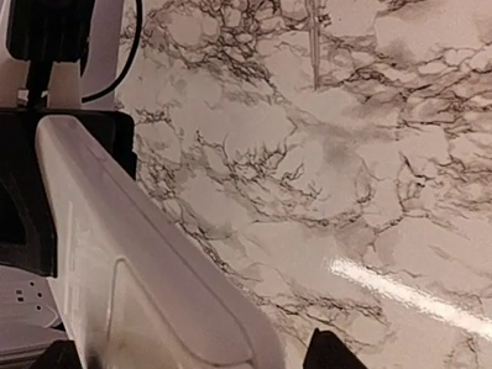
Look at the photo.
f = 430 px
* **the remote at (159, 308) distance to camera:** 6 centimeters
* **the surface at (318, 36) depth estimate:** 37 centimeters
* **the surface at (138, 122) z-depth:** 63 centimeters
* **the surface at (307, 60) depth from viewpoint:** 39 centimeters
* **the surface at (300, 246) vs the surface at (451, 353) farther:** the surface at (300, 246)
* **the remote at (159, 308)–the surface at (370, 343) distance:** 34 centimeters
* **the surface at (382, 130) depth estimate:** 34 centimeters
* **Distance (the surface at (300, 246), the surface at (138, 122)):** 35 centimeters
